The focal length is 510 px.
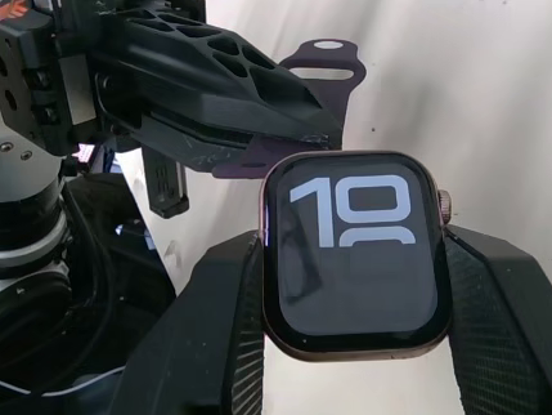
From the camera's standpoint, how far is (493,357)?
7.0 cm

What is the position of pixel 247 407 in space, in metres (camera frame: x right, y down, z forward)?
(-0.004, 0.027, 0.069)

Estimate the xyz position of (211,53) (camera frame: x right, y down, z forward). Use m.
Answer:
(-0.014, -0.035, 0.113)

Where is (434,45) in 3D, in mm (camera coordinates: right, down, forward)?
(60, -61, 186)

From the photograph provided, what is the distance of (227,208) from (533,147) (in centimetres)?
20.9

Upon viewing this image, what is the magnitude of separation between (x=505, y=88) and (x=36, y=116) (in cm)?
13.7

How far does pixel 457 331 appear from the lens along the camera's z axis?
0.295ft

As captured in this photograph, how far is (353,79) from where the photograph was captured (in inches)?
5.96

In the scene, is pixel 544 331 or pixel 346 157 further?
pixel 346 157

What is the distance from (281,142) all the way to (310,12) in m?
0.194

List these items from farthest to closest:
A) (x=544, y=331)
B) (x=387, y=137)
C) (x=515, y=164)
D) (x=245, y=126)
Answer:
(x=387, y=137) → (x=515, y=164) → (x=245, y=126) → (x=544, y=331)

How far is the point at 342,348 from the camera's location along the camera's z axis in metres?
0.089

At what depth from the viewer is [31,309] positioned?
12.97 inches

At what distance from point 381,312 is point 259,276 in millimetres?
23

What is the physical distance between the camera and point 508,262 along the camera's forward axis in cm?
7.5

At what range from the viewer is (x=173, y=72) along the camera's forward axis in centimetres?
11.4

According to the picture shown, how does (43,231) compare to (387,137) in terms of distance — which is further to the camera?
(43,231)

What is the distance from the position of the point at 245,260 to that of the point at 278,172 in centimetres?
2.4

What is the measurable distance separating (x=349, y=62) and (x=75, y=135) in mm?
85

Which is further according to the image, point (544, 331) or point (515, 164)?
point (515, 164)

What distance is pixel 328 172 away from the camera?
0.331 ft

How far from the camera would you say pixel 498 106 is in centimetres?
15.4

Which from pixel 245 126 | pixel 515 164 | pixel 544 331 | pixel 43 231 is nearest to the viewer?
pixel 544 331
